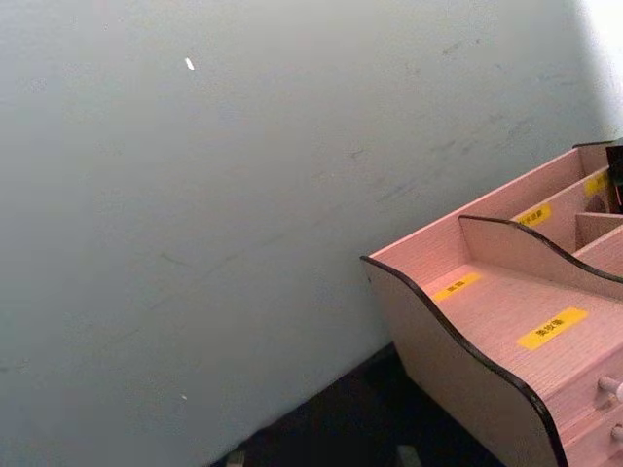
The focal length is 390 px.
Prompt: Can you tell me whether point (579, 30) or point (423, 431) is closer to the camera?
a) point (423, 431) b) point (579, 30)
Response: a) point (423, 431)

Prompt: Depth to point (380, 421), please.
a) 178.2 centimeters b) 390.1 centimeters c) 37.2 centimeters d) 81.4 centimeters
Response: c) 37.2 centimeters

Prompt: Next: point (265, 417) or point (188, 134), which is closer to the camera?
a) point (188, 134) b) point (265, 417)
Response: a) point (188, 134)

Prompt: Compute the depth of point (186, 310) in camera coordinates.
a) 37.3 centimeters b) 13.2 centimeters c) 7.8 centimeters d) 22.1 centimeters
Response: a) 37.3 centimeters

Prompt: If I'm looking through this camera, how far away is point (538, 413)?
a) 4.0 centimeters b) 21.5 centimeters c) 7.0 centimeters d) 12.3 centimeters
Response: b) 21.5 centimeters

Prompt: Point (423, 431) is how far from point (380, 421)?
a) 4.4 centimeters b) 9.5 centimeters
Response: a) 4.4 centimeters

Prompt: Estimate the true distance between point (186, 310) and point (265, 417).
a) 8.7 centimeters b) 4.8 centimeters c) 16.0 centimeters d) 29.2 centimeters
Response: c) 16.0 centimeters

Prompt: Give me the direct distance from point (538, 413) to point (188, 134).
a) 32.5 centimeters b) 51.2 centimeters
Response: a) 32.5 centimeters

